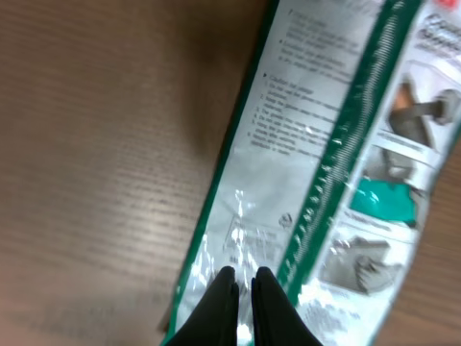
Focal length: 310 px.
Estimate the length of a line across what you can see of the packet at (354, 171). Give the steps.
True size ≈ 12.3 cm
Edges: (229, 130), (428, 195)
Size in pixels = √((428 - 229)² + (195 - 130)²) = 209 px
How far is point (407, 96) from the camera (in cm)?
16.7
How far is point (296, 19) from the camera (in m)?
0.16
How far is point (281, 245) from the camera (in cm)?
18.1
